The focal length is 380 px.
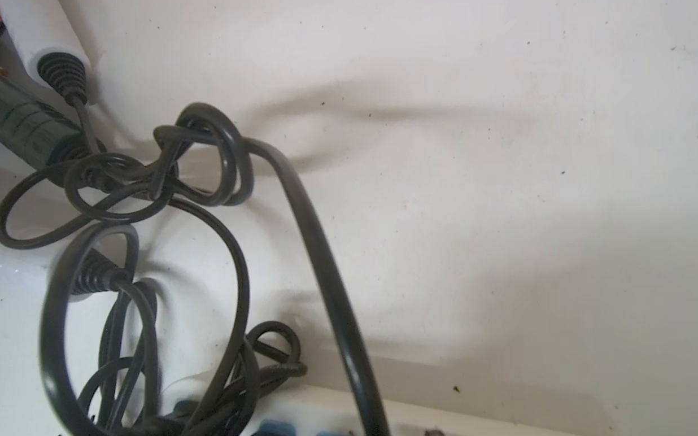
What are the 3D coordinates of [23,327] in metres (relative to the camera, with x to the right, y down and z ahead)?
(-0.191, 0.062, 0.241)

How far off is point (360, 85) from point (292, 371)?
0.135 m

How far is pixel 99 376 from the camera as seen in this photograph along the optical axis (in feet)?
0.644

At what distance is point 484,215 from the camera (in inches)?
6.34

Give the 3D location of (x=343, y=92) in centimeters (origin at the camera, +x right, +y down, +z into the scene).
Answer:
(-0.1, -6.0, 20.4)

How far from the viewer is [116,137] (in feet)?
0.838

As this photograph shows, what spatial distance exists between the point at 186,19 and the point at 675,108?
0.272m

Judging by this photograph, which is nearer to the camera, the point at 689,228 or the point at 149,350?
the point at 689,228

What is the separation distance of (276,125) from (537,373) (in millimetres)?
169

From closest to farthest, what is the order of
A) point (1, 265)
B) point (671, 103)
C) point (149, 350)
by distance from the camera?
1. point (671, 103)
2. point (149, 350)
3. point (1, 265)

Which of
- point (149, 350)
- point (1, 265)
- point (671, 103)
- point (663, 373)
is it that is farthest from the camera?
point (1, 265)

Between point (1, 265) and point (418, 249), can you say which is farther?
point (1, 265)

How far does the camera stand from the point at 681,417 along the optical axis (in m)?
0.118

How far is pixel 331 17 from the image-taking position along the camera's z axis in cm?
22.0

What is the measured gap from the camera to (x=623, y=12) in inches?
6.45

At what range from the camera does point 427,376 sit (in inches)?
5.99

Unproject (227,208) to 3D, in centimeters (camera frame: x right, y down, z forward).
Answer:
(-6.3, -0.4, 21.0)

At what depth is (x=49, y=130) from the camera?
0.235 meters

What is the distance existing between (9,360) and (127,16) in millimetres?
216

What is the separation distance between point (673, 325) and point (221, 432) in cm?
17.0

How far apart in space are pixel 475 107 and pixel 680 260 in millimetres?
102

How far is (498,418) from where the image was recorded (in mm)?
139

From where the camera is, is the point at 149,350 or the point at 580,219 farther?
the point at 149,350
